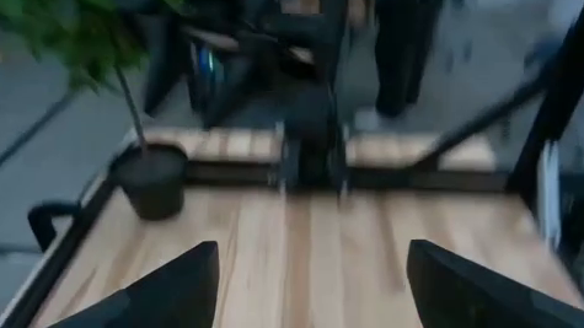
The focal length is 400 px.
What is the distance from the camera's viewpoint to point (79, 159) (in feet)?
7.745

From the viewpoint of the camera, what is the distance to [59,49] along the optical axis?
17.05 inches

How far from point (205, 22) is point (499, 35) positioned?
389.5cm

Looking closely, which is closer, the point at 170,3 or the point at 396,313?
the point at 170,3

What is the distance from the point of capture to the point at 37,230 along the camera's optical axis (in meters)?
0.615

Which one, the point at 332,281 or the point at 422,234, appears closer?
the point at 332,281

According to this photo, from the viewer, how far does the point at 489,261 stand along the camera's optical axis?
0.584m

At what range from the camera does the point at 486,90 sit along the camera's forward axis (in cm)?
272.7

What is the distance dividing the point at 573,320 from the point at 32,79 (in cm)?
402.3

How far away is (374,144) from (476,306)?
77.8 centimetres

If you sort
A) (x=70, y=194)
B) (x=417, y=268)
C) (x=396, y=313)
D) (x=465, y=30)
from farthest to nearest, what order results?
(x=465, y=30) > (x=70, y=194) > (x=396, y=313) > (x=417, y=268)

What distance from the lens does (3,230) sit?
6.077ft

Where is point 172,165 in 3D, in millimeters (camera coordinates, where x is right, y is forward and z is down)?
(-186, 615, 2)

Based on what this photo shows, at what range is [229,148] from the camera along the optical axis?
811 millimetres

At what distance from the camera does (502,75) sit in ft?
9.603

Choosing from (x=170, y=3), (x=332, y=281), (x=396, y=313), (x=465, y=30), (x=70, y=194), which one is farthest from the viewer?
(x=465, y=30)

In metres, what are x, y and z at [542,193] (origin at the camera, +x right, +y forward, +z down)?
(0.397, 0.636, 0.047)

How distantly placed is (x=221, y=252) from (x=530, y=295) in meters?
0.552

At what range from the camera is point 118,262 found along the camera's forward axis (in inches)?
22.51

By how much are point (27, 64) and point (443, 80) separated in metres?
3.574

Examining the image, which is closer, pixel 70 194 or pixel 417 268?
pixel 417 268

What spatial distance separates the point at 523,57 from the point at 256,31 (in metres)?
3.509

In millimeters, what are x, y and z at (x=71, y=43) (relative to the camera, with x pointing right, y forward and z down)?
(-235, 424, -128)
